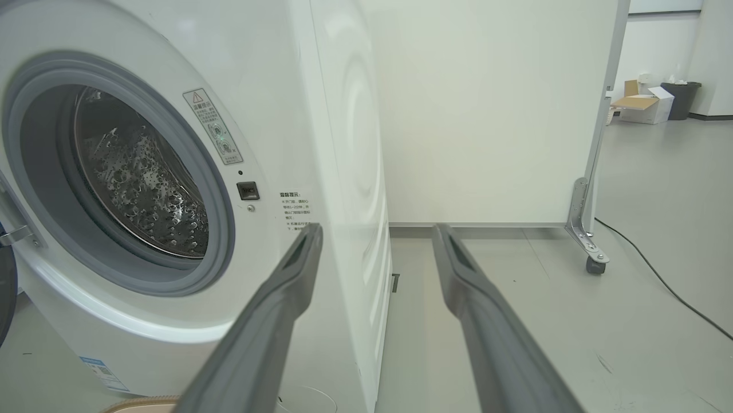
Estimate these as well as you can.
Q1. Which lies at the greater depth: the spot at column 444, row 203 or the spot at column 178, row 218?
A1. the spot at column 444, row 203

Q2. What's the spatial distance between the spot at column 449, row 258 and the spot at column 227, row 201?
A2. 308 mm

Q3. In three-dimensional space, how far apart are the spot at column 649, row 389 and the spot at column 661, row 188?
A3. 1234 mm

